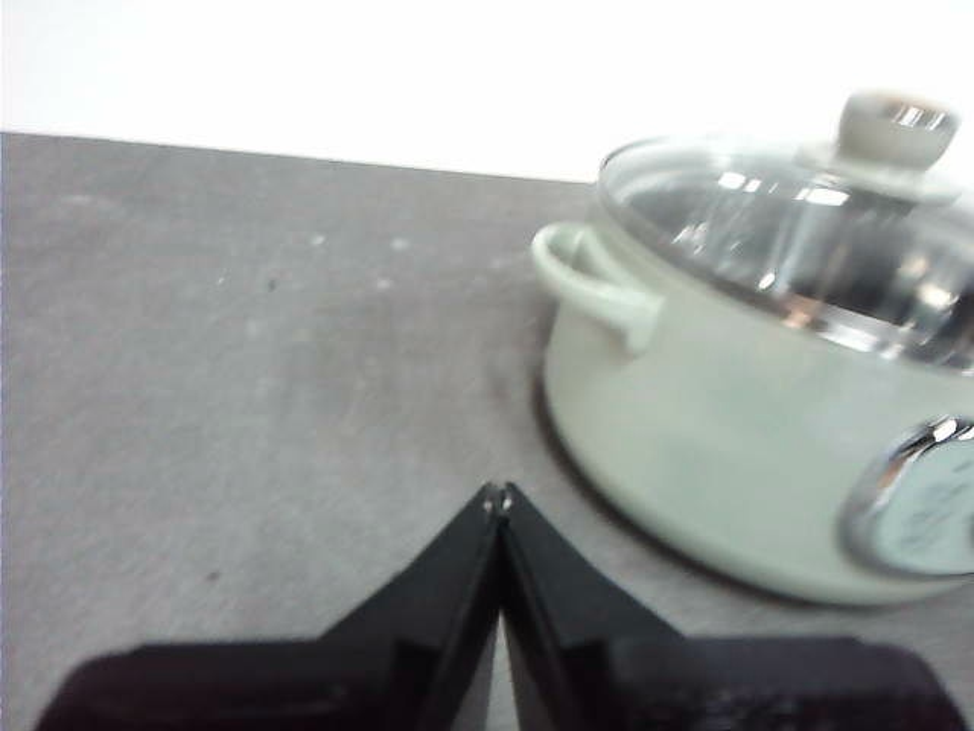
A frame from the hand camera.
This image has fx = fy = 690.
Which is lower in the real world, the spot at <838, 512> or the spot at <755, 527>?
The spot at <755, 527> is lower.
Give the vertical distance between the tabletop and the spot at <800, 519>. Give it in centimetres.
It's 6.2 centimetres up.
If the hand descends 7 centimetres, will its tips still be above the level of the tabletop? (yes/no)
yes
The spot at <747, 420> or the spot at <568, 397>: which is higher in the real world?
The spot at <747, 420> is higher.
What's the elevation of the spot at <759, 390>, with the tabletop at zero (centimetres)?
Its height is 10.7 centimetres.
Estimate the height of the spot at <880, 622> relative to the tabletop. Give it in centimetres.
It's 0.0 centimetres up.
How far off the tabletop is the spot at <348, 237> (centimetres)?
Its height is 0.0 centimetres.
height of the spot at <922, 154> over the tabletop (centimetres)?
It's 18.1 centimetres up.
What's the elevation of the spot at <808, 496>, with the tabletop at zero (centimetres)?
Its height is 7.3 centimetres.
